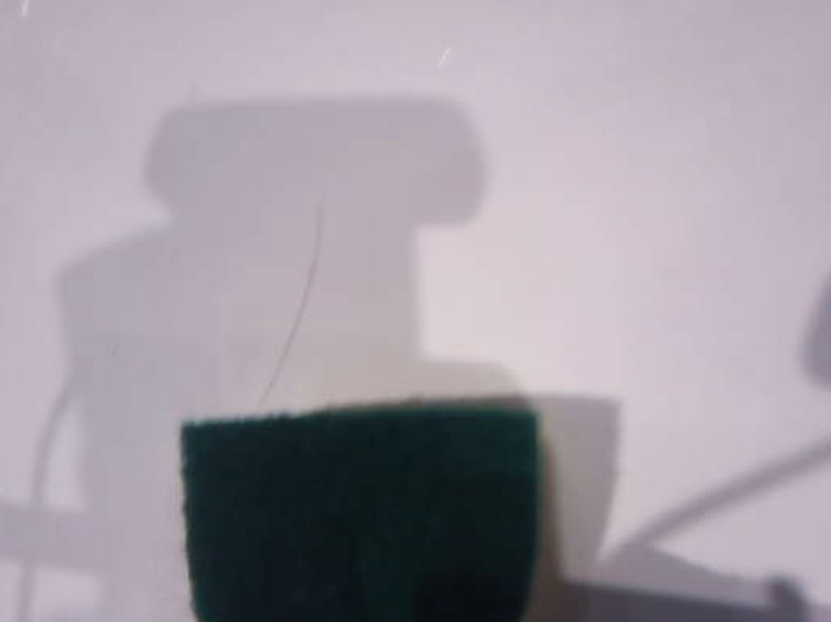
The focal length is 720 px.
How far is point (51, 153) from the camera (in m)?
0.20
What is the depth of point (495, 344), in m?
0.16
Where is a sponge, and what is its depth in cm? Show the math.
Pixel: (355, 532)
Edges: (190, 574), (533, 568)
Apparent size = √((533 - 190)² + (574 - 568)²) = 343 px
Real size ≈ 6.7 cm
Depth = focal length · real size / apparent size = 720 · 6.7 / 343 = 14.1 cm
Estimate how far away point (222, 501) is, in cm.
14.1
